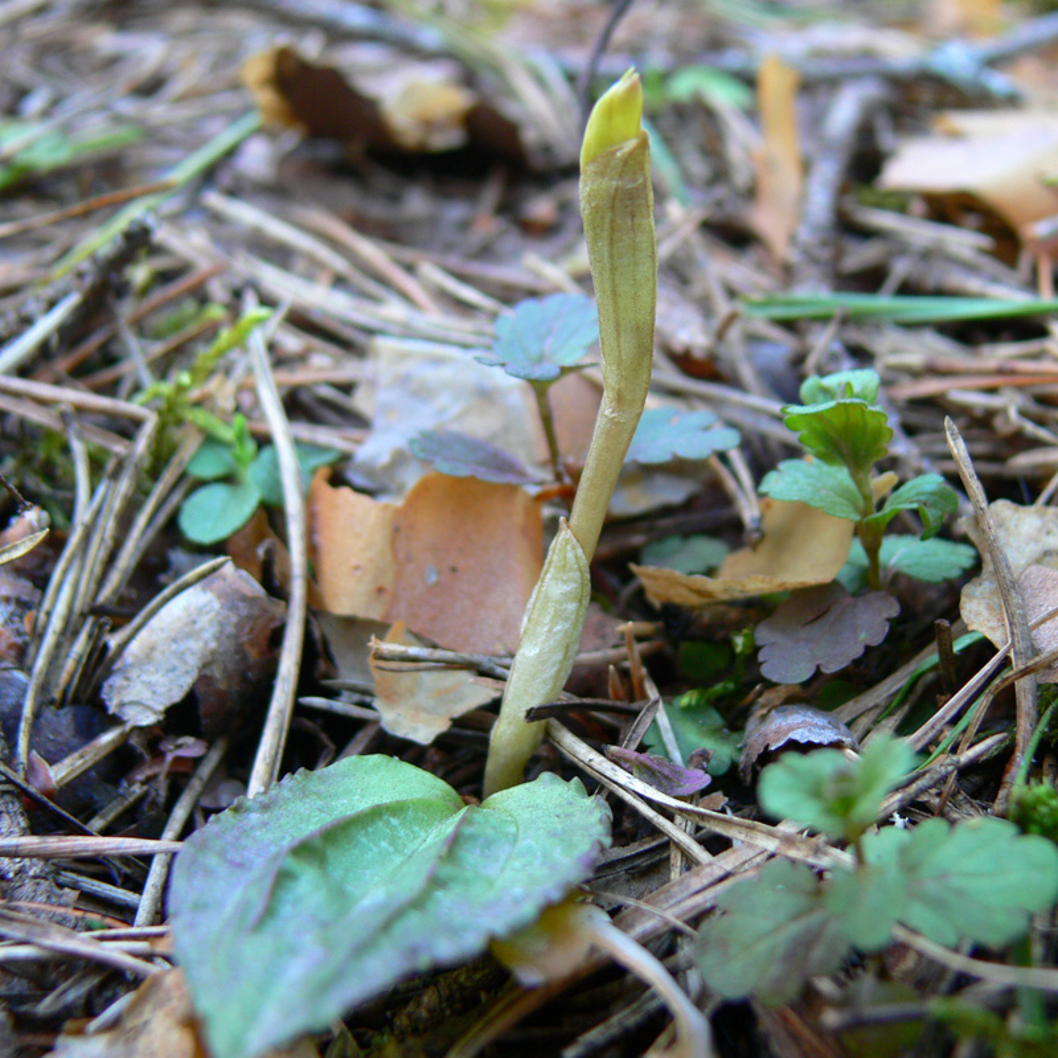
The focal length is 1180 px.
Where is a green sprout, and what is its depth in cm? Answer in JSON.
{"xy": [612, 425], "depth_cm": 10.3}
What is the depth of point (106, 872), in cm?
10.4
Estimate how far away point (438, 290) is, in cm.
16.5
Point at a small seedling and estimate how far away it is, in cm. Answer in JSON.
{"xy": [241, 484], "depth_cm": 12.8}
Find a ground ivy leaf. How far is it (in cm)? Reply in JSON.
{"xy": [770, 936], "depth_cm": 8.6}
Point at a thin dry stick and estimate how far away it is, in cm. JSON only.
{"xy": [298, 578], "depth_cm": 12.0}
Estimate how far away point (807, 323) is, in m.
0.151
